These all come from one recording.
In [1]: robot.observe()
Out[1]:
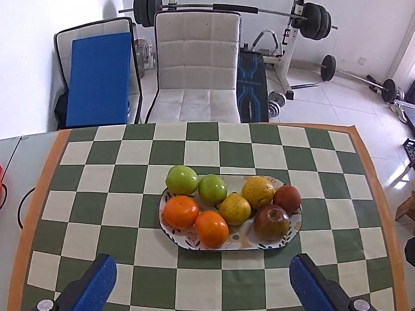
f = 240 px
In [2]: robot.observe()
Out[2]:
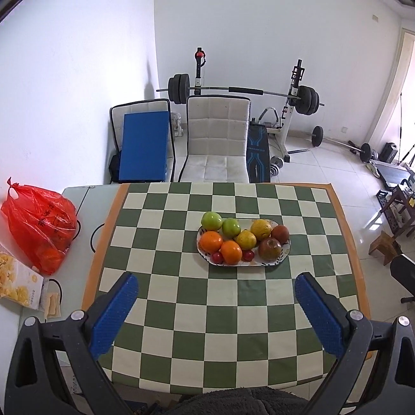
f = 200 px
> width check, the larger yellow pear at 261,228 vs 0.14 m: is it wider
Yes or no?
no
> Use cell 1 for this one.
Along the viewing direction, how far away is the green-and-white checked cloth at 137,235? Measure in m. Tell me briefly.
Around 0.428 m.
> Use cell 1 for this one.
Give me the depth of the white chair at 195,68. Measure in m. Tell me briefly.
1.040 m from the camera.
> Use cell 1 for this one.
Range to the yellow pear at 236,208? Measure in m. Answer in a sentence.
That's 0.393 m.
